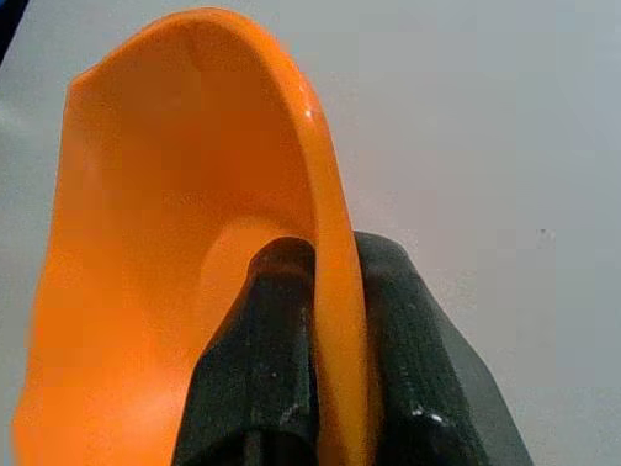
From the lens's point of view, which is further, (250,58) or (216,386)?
(250,58)

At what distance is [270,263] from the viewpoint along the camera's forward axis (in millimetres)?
76

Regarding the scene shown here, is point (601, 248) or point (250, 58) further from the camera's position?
point (601, 248)

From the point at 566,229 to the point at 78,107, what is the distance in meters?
0.142

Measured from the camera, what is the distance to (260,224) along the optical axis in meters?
0.142

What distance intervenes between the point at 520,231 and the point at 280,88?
0.079m

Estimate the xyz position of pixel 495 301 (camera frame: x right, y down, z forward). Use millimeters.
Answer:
(45, 16, 125)

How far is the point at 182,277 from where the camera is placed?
16.6cm

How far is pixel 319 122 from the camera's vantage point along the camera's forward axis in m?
0.071

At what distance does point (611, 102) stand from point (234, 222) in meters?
0.102

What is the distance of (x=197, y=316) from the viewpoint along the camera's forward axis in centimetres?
16.3

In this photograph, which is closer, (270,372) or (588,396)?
(270,372)

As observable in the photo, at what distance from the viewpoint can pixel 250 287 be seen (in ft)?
0.234

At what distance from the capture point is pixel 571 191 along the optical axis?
122 mm

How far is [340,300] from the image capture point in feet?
0.213

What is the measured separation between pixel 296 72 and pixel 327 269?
32 millimetres

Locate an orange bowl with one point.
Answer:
(182, 260)

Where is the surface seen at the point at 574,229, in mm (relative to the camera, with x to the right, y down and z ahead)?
(61, -1, 120)
